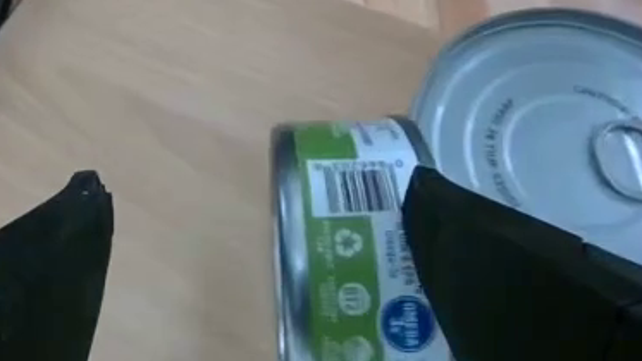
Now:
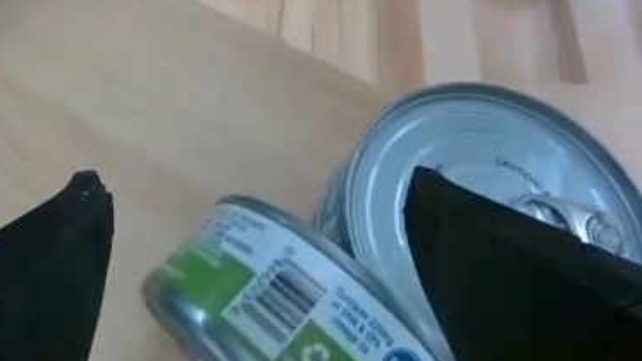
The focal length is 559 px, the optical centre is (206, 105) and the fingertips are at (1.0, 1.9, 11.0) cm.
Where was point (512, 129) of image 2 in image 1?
[590, 54]
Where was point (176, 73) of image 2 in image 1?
[228, 38]
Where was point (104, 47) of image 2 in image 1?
[153, 21]
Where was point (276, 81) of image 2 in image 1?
[330, 34]
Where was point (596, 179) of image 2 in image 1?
out of view
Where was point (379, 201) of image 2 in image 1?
[447, 138]
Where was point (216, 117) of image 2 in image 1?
[271, 78]
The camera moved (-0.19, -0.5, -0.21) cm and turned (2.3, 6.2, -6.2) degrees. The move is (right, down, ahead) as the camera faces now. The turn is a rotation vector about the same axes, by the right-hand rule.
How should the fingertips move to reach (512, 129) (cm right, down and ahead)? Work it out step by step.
Match in image 1: (590, 54)
Lens distortion: small, but the point shifts too little to triangulate reliably
Estimated depth ~ 16.3 cm
Right of the camera = (x - centre x) * depth / focal length = (512 - 206) * 16.3 / 559 = 8.9 cm
Down from the camera = (y - centre y) * depth / focal length = (129 - 105) * 16.3 / 559 = 0.7 cm
From the fingertips = (right, down, depth) - fingertips = (8.9, 0.7, 16.3) - (1.0, 1.9, 11.0) = (7.9, -1.2, 5.3) cm
Between the fingers? no
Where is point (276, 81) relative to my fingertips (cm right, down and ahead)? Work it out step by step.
Match in image 1: (330, 34)
Lens distortion: small, but the point shifts too little to triangulate reliably
Estimated depth ~ 24.0 cm
Right of the camera = (x - centre x) * depth / focal length = (276 - 206) * 24.0 / 559 = 3.0 cm
Down from the camera = (y - centre y) * depth / focal length = (81 - 105) * 24.0 / 559 = -1.0 cm
From the fingertips = (right, down, depth) - fingertips = (3.0, -1.0, 24.0) - (1.0, 1.9, 11.0) = (2.0, -2.9, 13.0) cm
Between the fingers? no
